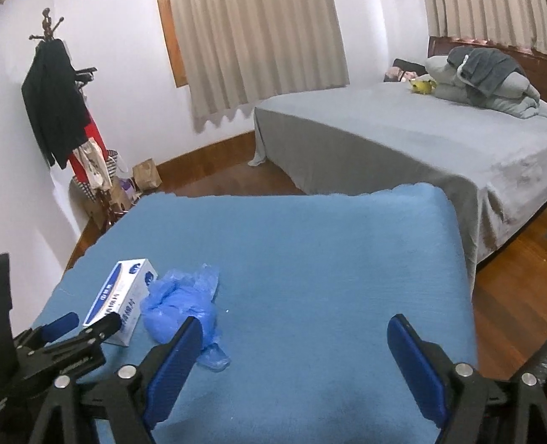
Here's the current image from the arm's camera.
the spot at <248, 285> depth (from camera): 252 millimetres
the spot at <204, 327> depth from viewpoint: 188 millimetres
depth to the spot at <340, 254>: 259 millimetres
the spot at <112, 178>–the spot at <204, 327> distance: 1929 millimetres
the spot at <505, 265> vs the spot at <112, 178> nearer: the spot at <505, 265>
